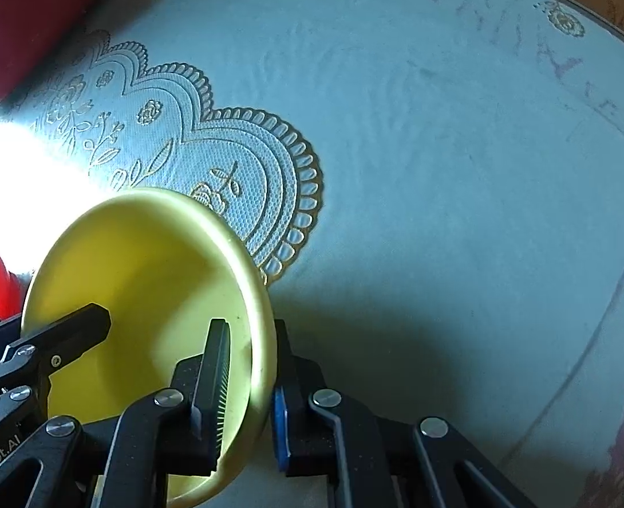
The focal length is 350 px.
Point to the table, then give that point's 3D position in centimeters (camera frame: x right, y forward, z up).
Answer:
[454, 156], at (6.5, 14.4, 4.2)

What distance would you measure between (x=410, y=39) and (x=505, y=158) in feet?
0.284

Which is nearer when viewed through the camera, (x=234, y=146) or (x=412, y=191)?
(x=412, y=191)

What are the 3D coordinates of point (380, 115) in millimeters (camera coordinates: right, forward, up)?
(35, 159, 65)

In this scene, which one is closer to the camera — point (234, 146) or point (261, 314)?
point (261, 314)

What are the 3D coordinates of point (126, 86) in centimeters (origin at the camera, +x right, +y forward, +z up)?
(-13.8, 22.3, 12.9)

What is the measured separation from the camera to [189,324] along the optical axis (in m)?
0.141

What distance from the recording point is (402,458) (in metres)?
0.070

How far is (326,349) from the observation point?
0.138 metres

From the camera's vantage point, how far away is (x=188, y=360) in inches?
3.76

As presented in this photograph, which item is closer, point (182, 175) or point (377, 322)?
point (377, 322)

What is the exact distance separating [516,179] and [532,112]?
4.0 centimetres

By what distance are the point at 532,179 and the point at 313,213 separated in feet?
0.334

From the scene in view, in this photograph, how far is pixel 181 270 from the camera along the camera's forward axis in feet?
0.467

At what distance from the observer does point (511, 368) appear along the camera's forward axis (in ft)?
0.383

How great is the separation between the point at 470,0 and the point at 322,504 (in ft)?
0.912

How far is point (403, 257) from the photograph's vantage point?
140 mm

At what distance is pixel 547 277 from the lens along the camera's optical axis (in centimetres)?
12.1
